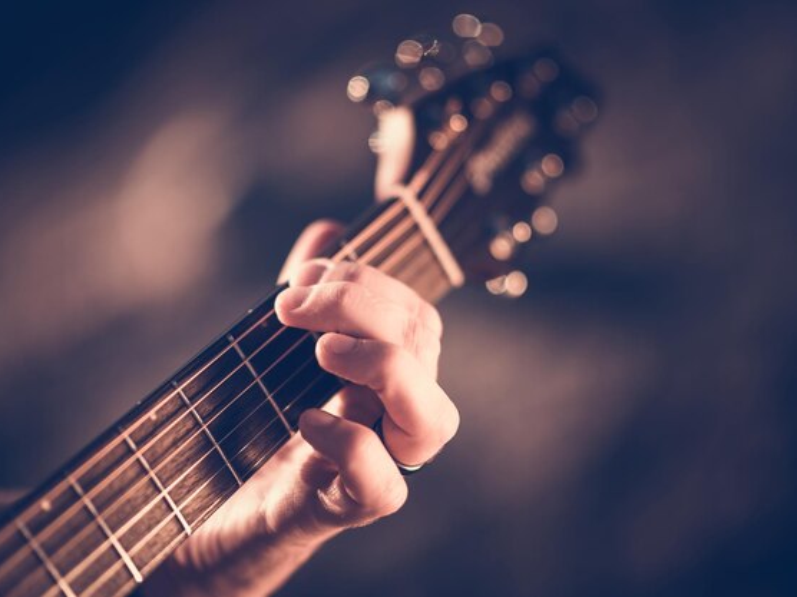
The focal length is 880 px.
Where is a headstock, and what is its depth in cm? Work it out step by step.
Pixel: (485, 141)
Edges: (453, 20), (525, 289)
Size in the image = √((525 − 453)² + (289 − 20)²) = 278 px
Real size ≈ 12.5 cm
Depth = focal length × real size ÷ size in the image = 880 × 12.5 ÷ 278 = 39.6 cm
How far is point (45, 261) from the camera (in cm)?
47.6
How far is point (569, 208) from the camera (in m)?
0.534
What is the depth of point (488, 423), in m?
0.517
